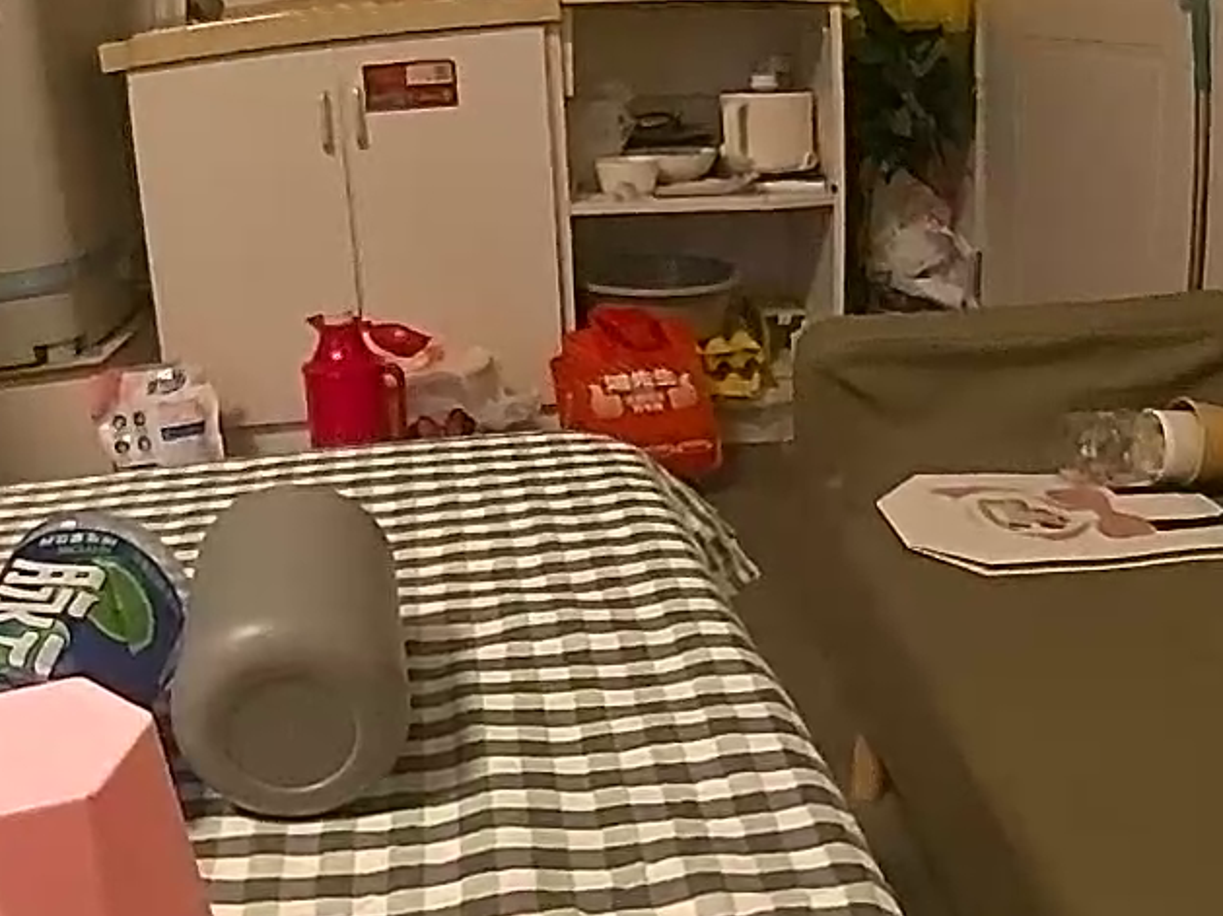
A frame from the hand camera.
toward the red flask, the camera-relative depth direction for the grey cylinder: farther
The way the grey cylinder must go, vertically in the frame, to land at the red flask is up.
